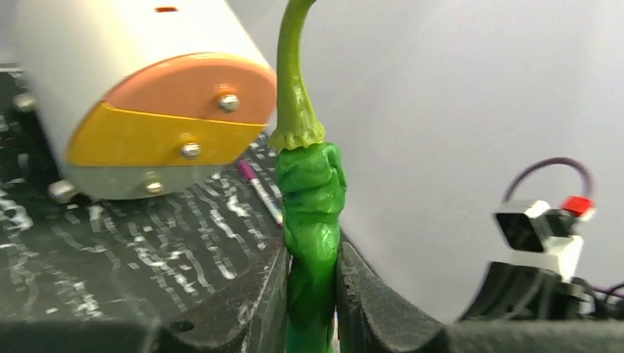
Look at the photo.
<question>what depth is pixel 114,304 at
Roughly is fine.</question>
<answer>0.44m</answer>
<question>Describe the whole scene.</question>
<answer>A long green pepper with a curved stem is in the foreground, above a dark surface with pale, wavy markings. At the upper left is a rounded pale object whose end has orange, yellow and greyish-green panels with round metallic knobs. A plain light grey surface fills much of the background, and at the right there is a blurry black and white device with a red part and a dark cable.</answer>
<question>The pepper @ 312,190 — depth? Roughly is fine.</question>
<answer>0.13m</answer>
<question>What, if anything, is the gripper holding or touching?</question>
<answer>It is holding a green pepper between its dark fingers.</answer>
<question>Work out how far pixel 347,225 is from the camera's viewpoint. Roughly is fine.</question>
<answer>0.91m</answer>
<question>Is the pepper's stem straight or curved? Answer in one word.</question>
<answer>Curved</answer>
